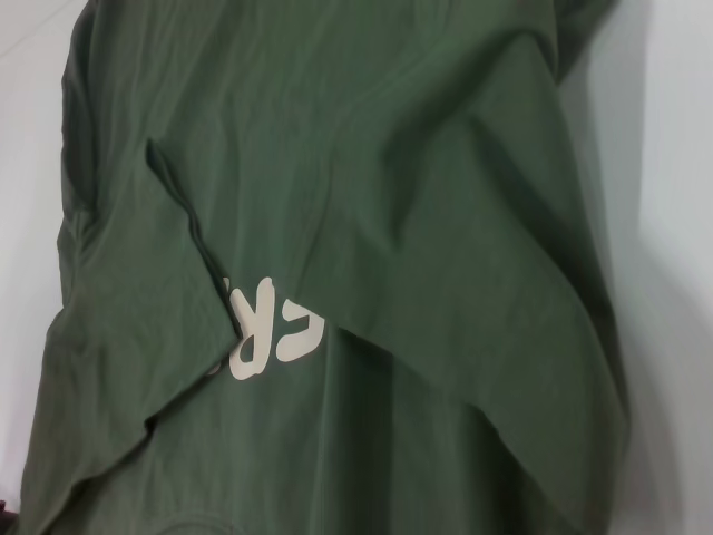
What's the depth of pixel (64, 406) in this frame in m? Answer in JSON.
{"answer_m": 0.449}
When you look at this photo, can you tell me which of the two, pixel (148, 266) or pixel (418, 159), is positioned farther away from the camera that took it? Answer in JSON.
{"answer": "pixel (148, 266)"}
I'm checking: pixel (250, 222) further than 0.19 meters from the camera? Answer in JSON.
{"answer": true}
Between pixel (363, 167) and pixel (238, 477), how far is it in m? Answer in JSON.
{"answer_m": 0.156}
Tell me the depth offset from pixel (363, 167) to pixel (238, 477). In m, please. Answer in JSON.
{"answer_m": 0.048}
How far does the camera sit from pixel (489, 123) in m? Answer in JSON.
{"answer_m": 0.245}
